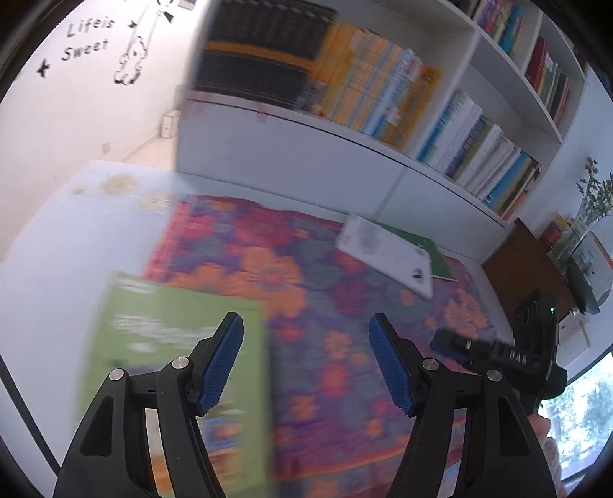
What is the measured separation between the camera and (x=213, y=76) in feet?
1.080

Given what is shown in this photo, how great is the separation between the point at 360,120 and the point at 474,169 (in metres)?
0.369

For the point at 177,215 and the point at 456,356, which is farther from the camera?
the point at 177,215

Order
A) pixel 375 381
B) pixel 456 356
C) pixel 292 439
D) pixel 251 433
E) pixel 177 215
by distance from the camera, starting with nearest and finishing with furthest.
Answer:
pixel 251 433 < pixel 456 356 < pixel 292 439 < pixel 375 381 < pixel 177 215

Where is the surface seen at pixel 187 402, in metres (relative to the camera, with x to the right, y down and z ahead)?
(-0.035, 0.045, 0.055)

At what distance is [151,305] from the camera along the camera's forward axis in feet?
0.588

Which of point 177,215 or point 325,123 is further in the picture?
point 325,123

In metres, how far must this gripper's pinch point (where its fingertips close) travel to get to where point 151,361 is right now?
0.134

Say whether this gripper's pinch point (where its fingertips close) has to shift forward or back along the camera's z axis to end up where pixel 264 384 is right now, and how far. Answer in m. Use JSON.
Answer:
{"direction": "forward", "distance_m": 0.042}

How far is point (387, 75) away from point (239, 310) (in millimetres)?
506

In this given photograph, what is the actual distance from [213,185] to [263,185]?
11.1 centimetres

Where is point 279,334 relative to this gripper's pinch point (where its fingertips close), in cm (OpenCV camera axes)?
(-3.0, 6.2, 14.5)

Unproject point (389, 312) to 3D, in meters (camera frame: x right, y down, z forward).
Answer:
(0.144, 0.095, 0.368)

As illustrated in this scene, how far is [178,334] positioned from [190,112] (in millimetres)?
414

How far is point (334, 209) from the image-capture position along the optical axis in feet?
1.809

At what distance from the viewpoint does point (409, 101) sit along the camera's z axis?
0.401 meters

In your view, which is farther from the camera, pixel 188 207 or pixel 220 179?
pixel 220 179

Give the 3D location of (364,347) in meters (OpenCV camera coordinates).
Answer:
(0.084, 0.129, 0.305)

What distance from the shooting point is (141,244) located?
29.8cm

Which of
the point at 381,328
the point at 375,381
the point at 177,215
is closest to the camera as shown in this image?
the point at 381,328

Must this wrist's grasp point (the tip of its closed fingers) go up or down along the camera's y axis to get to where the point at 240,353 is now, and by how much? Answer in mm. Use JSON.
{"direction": "down", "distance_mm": 49}

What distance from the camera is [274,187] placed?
19.74 inches

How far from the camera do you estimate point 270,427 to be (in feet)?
0.632

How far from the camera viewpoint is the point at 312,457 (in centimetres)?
17.9

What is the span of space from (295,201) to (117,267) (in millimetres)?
383

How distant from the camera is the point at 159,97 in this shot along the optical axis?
1.612 meters

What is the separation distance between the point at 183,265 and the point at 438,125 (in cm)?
59.3
